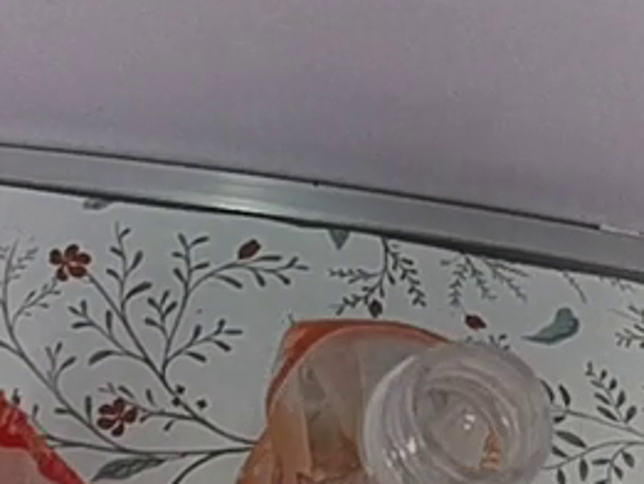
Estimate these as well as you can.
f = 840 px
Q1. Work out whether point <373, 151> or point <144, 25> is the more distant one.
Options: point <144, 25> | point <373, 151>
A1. point <373, 151>

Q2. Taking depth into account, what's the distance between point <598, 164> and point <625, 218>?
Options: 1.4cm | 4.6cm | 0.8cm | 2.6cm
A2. 4.6cm

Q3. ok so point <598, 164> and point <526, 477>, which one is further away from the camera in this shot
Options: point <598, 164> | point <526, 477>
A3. point <598, 164>

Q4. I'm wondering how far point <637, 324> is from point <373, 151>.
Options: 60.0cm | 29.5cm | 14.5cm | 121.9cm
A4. 14.5cm

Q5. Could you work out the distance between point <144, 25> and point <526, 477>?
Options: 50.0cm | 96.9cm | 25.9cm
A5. 25.9cm

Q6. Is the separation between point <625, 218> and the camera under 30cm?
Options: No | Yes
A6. No

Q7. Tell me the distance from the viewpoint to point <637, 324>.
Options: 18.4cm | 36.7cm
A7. 36.7cm

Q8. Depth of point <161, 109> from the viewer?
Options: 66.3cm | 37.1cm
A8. 37.1cm

